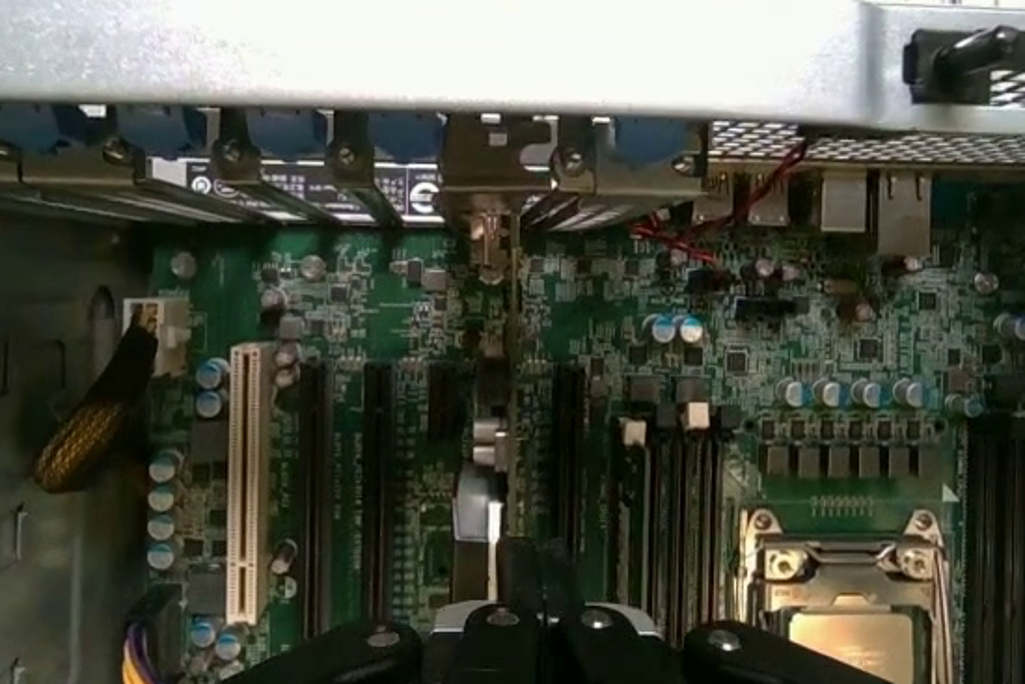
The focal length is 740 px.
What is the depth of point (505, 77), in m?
0.09
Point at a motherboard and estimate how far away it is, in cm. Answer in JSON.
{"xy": [733, 425], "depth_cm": 22.5}
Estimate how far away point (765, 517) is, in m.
0.24
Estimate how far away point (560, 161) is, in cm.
13.2
